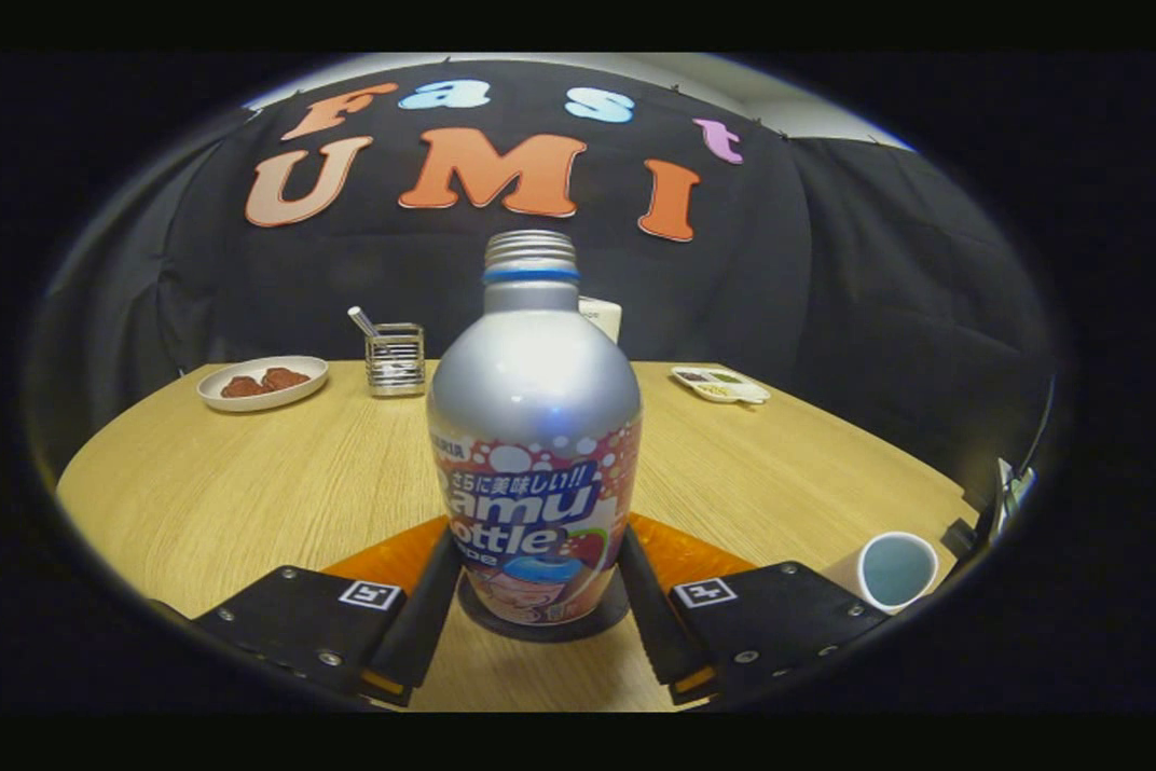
> What's the bottle's width in m?
around 0.058 metres
> Q: distance between the small white plate at pixel (306, 365) and the dark round coaster at pixel (613, 607) in m?
around 0.488 metres
> Distance, the bottle at pixel (536, 408) to the cup at pixel (397, 346) in m?
around 0.349 metres
